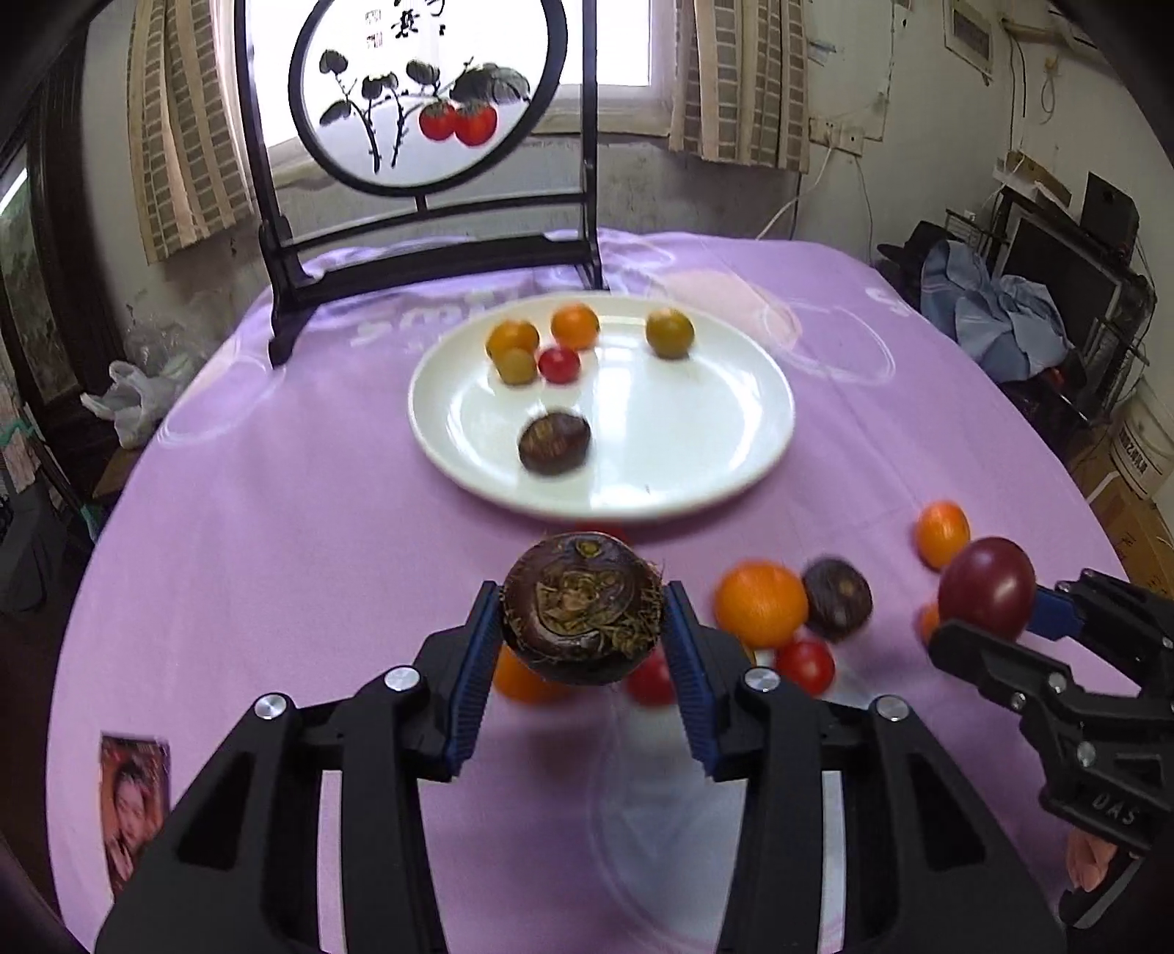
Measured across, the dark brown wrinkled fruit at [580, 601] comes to 1.6 inches.
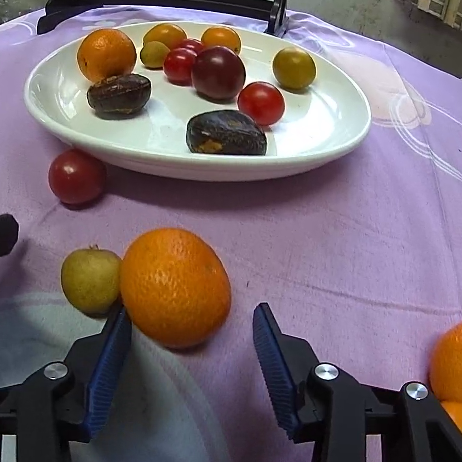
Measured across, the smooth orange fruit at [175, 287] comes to 1.5 inches.
